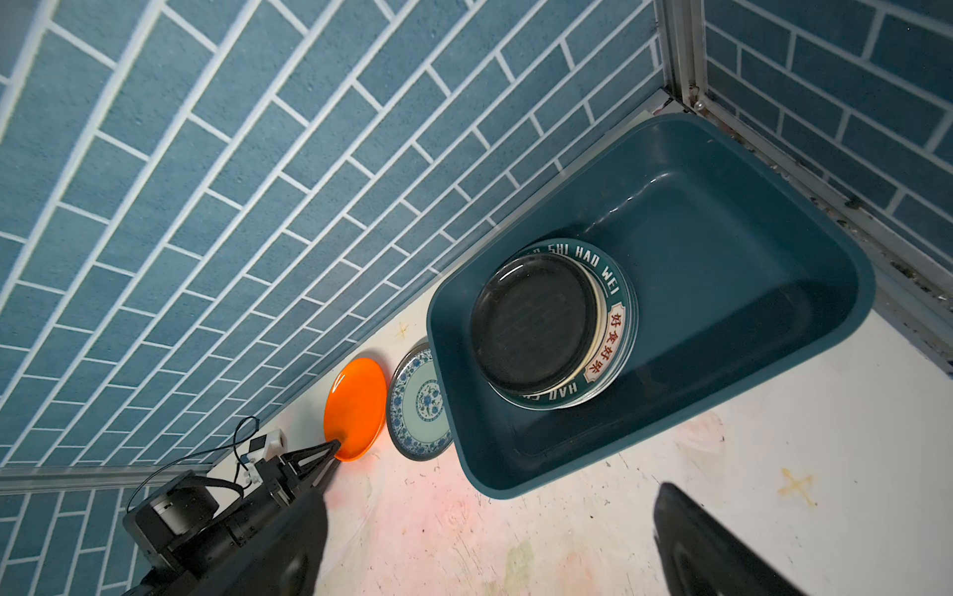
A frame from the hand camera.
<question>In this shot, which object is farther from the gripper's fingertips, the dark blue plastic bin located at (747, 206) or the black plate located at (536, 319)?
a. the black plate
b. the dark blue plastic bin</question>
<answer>b. the dark blue plastic bin</answer>
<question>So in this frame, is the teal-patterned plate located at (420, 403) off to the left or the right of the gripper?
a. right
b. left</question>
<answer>b. left</answer>
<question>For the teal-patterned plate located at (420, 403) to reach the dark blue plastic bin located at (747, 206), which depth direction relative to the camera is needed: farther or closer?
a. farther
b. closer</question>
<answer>b. closer</answer>
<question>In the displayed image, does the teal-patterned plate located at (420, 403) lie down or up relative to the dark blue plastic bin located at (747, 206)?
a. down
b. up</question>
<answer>a. down</answer>
